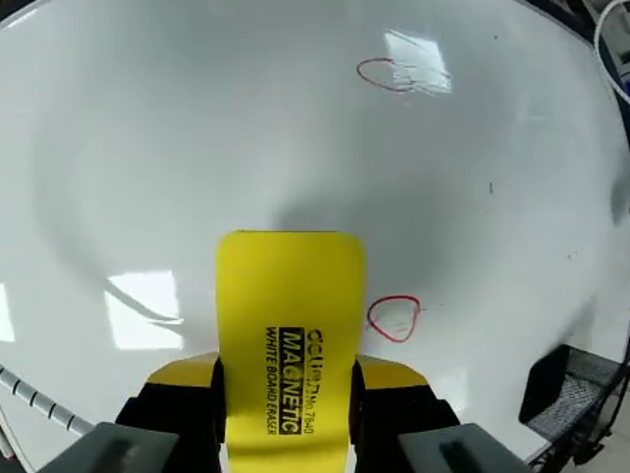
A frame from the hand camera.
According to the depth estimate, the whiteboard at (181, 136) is 0.154 m from the camera.
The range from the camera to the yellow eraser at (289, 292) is 0.089 m.
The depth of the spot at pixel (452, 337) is 0.189 m.
